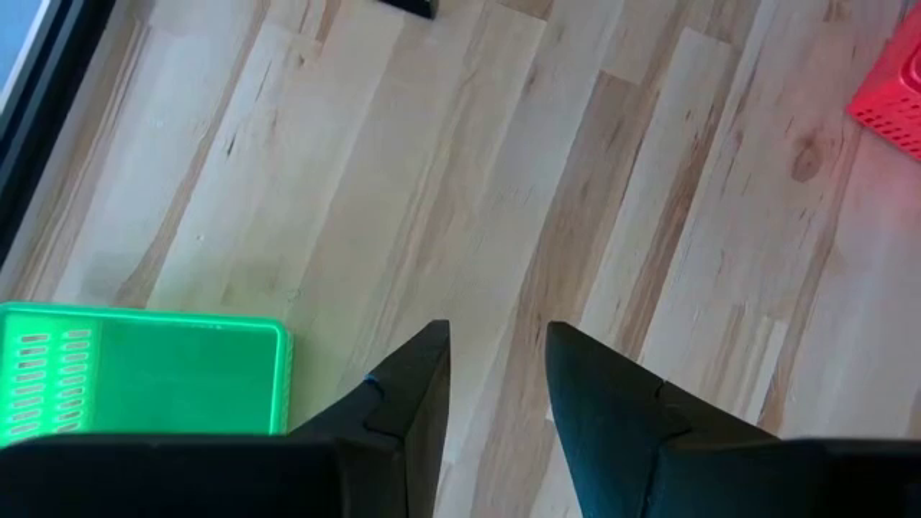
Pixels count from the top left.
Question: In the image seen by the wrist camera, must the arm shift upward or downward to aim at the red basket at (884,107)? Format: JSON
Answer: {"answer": "up"}

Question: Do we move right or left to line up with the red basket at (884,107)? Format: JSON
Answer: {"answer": "right"}

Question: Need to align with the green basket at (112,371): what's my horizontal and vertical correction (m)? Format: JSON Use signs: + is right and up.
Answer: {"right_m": -0.236, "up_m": -0.111}

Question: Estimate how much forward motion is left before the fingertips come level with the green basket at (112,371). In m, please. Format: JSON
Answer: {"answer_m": 0.157}

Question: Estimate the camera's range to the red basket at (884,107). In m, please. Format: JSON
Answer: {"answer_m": 0.286}

